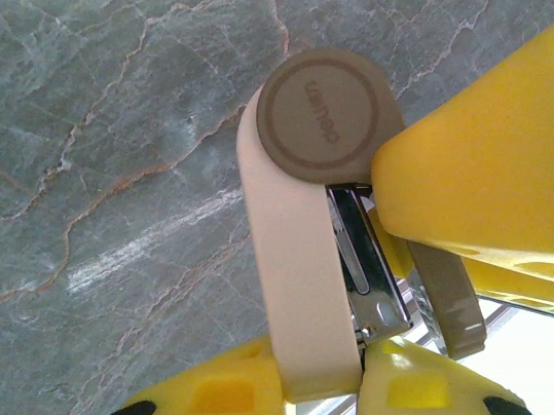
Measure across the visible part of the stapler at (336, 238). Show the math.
True size ~ 5.7 cm
Endpoints: (305, 52), (359, 375)
Size in the image = sqrt((359 - 305)**2 + (375 - 52)**2) = 327 px
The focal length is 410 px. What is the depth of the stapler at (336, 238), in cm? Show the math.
Depth = focal length * true size / size in the image = 410 * 5.7 / 327 = 7.1 cm
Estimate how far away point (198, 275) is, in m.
0.153
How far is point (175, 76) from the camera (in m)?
0.127
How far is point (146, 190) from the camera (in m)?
0.133
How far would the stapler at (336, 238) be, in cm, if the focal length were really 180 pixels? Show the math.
Depth = focal length * true size / size in the image = 180 * 5.7 / 327 = 3.1 cm
